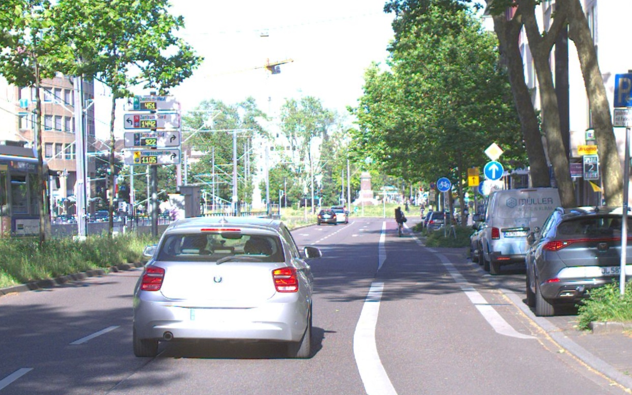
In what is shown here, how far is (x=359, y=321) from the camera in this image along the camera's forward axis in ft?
77.1

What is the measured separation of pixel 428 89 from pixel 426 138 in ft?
7.88

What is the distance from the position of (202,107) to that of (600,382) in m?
41.9

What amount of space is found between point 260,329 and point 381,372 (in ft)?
3.91

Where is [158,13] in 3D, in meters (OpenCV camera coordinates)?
(-4.38, -5.07, 48.69)

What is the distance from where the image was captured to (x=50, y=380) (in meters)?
15.1

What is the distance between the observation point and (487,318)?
24676 mm

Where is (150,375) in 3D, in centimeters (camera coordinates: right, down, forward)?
(-147, 158, 1564)

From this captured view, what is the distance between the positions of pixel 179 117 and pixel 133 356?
130 ft

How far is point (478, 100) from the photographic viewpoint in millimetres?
79356

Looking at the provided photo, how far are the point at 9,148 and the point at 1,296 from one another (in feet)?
70.3

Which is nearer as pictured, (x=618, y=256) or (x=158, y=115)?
(x=618, y=256)

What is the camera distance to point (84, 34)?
1607 inches

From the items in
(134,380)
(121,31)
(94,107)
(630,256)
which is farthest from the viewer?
(94,107)

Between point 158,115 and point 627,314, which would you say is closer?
point 627,314

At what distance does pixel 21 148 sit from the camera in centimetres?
5056

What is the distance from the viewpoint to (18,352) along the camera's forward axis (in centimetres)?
1807

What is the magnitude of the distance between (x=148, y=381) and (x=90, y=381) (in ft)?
1.82

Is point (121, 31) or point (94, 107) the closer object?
point (121, 31)

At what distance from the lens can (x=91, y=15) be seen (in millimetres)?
40807

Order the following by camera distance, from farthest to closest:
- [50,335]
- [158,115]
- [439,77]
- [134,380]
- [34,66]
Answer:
[439,77]
[158,115]
[34,66]
[50,335]
[134,380]

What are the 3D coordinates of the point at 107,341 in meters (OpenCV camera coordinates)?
(-2.33, 1.60, 19.56)

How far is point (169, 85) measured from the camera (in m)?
50.5
